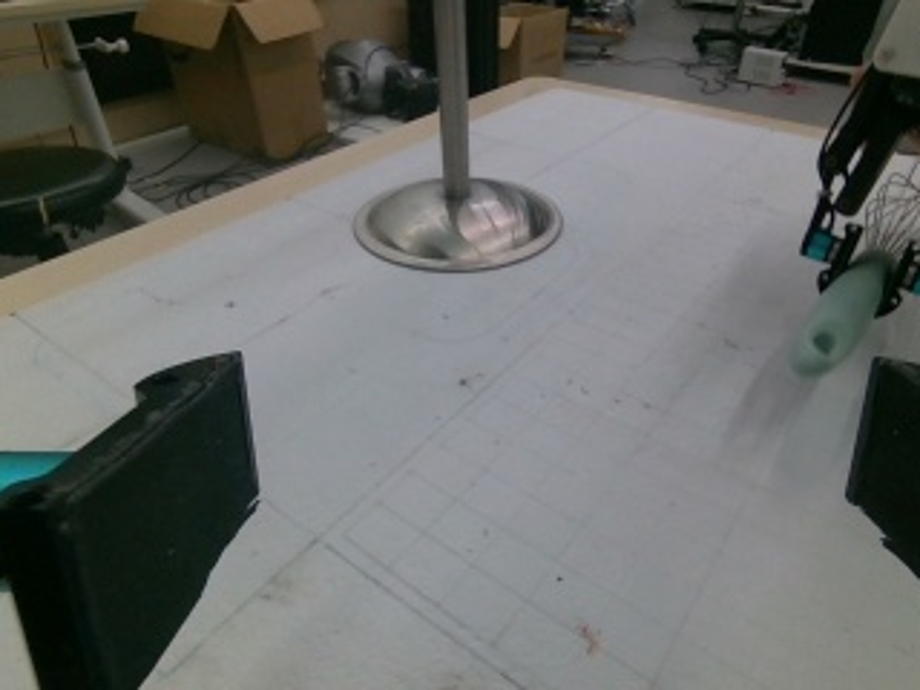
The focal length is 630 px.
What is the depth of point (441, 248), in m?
0.415
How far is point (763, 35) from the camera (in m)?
2.972
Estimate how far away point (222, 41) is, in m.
1.881
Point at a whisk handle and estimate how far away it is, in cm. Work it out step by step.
Location: (840, 309)
Edges: (817, 301), (868, 327)
Size in the image = √((868 - 817)² + (327 - 301)²) = 57 px
Real size ≈ 2.4 cm
Distance = focal length × real size / size in the image = 630 × 2.4 / 57 = 26.5 cm
